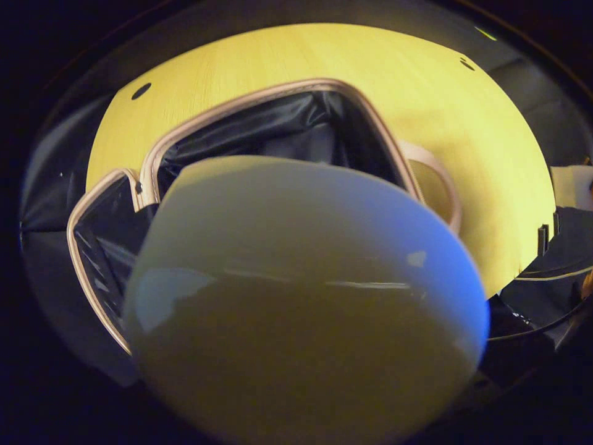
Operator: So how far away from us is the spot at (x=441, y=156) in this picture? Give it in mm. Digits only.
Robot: 198
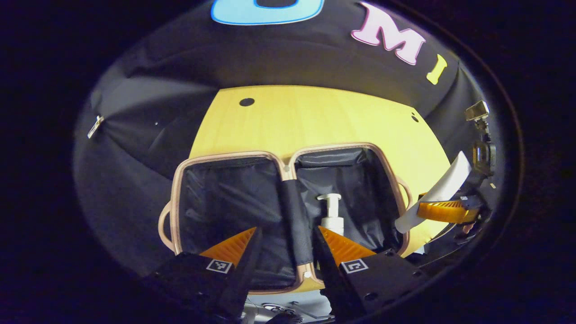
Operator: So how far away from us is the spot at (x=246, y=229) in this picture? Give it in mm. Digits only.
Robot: 228
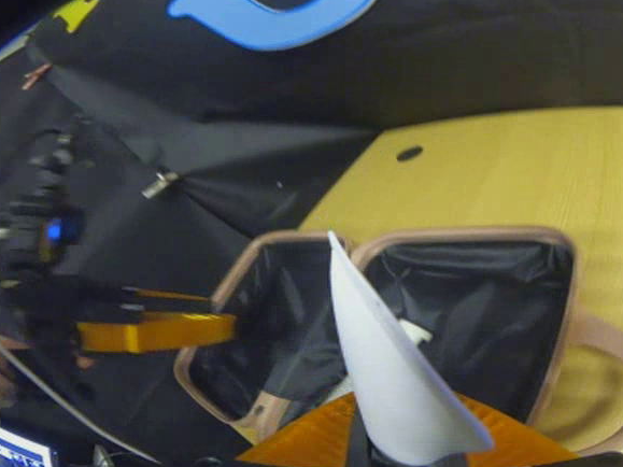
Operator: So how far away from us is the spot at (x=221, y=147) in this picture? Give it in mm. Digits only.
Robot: 779
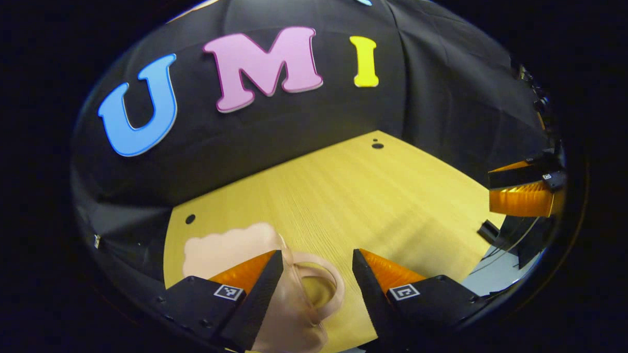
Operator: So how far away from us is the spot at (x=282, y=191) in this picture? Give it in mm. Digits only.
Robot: 490
